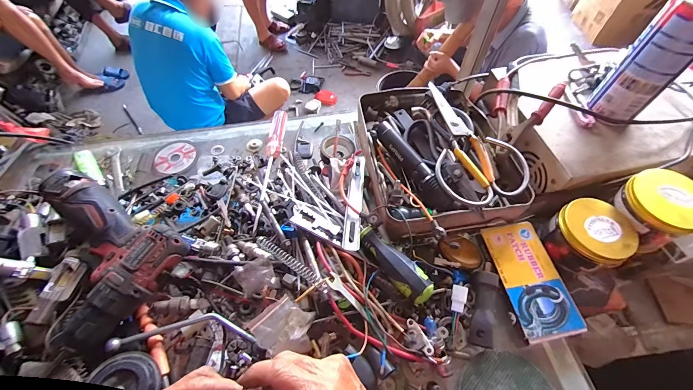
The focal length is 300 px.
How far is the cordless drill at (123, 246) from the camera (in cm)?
35.8
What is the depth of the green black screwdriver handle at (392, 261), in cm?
35.2
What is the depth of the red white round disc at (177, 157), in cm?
49.6
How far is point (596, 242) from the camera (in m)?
0.347
